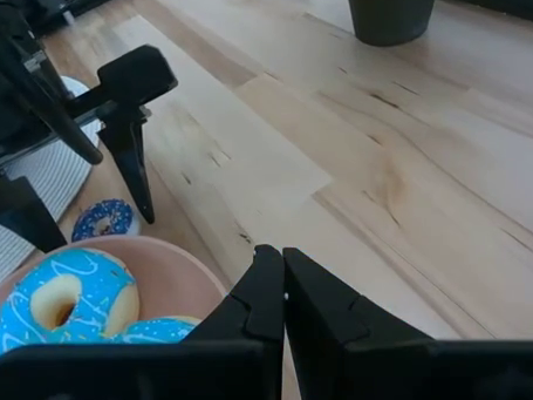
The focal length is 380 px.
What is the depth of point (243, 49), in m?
0.395
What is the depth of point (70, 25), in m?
0.564
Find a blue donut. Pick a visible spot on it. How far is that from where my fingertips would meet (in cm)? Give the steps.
Where the fingertips would meet: at (282, 260), depth ≈ 10.9 cm
Blue donut: at (73, 303), depth ≈ 21.2 cm
Forward = object depth − fingertip depth = 21.2 − 10.9 = 10.3 cm
Right of the fingertips ≈ -10.6 cm
Down from the fingertips ≈ 4.1 cm
Straight-line distance = √(forward² + right² + down²) = √(10.3² + (-10.6)² + 4.1²) = 15.3 cm
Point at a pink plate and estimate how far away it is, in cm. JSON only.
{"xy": [179, 287], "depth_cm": 21.8}
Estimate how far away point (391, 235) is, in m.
0.221
